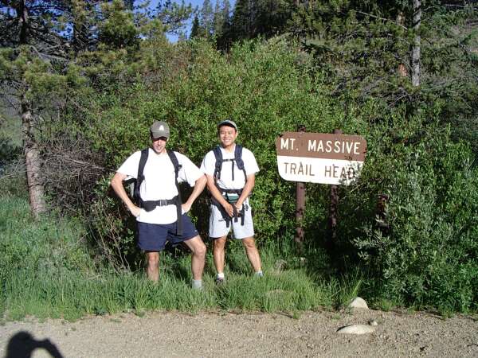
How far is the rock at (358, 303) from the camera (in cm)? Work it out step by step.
Opposite edges: (348, 305), (368, 306)
True size ~ 18.6 cm
Size in pixels = sqrt((368 - 348)**2 + (306 - 305)**2) = 20 px
Focal length ~ 520 px
Distance from the camera = focal length * true size / size in pixels = 520 * 18.6 / 20 = 483.6 cm
